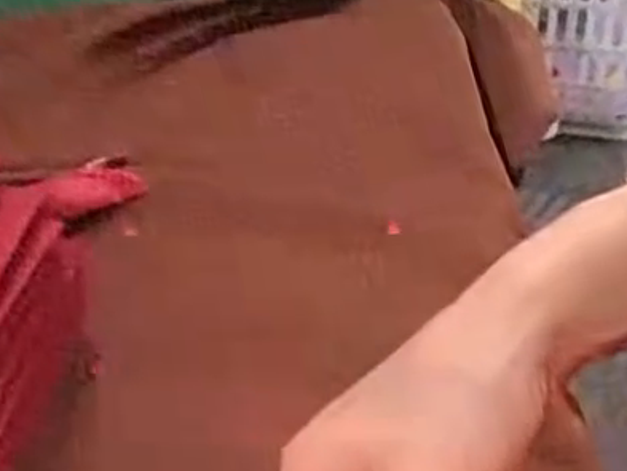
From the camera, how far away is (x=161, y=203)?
45.4 centimetres

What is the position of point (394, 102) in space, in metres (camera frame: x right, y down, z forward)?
(0.040, -0.066, 0.489)

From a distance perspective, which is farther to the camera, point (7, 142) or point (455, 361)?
point (7, 142)

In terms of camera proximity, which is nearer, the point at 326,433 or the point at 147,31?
the point at 326,433

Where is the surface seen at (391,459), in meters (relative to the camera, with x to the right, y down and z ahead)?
(0.022, 0.062, 0.280)

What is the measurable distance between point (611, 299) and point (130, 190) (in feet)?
0.774

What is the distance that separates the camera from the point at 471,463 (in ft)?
0.908

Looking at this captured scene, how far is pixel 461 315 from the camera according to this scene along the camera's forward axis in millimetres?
297

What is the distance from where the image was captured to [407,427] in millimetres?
281

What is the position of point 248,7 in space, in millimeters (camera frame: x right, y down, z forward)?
(-34, -119, 512)

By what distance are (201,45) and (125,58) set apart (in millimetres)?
40

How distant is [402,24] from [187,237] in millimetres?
163

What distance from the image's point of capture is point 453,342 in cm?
29.1

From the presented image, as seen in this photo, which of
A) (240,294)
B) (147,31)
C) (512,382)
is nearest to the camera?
(512,382)

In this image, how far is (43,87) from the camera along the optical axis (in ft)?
1.606

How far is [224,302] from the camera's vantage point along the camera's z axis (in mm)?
448

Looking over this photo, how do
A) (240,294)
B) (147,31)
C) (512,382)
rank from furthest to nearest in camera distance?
(147,31)
(240,294)
(512,382)

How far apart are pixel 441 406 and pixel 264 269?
18.6 cm

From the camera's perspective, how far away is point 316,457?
287 mm

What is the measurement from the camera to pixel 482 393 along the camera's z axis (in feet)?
0.910

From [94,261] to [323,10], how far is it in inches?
7.03

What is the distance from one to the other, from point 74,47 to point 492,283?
0.293 metres

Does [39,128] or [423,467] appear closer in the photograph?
[423,467]
